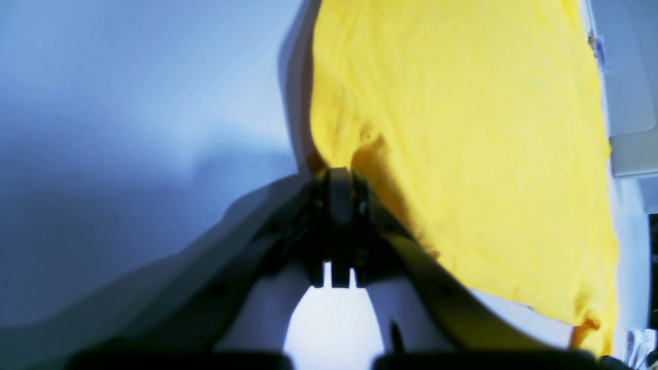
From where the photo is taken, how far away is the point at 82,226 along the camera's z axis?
3.11 inches

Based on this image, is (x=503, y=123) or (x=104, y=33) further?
(x=503, y=123)

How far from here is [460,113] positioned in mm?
198

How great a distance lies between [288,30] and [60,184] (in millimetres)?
98

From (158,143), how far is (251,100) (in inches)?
1.45

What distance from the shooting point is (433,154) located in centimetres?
18.2

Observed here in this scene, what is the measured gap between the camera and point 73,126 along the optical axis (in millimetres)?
79

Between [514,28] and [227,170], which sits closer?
[227,170]

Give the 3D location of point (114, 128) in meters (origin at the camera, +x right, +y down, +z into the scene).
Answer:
(-0.067, -0.018, 0.084)

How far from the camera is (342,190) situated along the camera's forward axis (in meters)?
0.10

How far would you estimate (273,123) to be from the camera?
11.5 cm

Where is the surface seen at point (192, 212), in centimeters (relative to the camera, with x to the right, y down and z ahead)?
(-4.9, 0.8, 9.6)

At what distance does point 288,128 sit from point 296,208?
1.69 inches

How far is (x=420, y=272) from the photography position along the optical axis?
0.07 m

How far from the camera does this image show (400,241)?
7.9 centimetres

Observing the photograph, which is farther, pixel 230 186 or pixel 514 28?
pixel 514 28

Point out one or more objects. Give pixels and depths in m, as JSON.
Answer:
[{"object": "yellow cloth", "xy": [462, 129], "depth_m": 0.198}]

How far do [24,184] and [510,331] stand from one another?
0.12 meters
